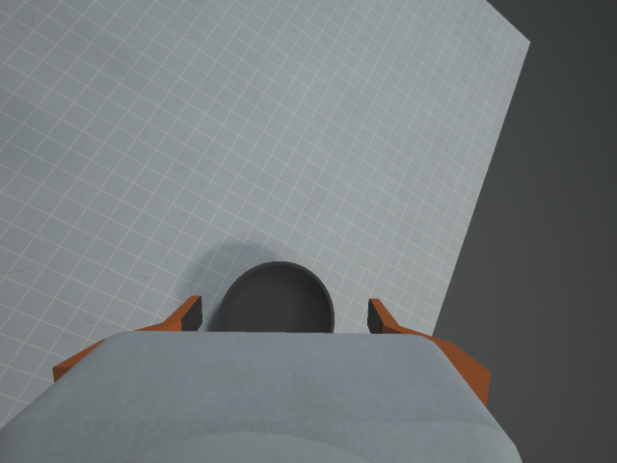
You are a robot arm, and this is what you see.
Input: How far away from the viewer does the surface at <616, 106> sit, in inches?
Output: 68.2
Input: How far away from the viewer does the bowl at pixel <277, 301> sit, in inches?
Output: 11.2
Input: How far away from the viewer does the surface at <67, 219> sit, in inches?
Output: 9.6
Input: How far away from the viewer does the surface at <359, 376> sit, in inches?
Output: 2.5
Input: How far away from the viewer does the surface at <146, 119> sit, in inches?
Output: 10.6
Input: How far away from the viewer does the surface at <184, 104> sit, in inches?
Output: 11.1
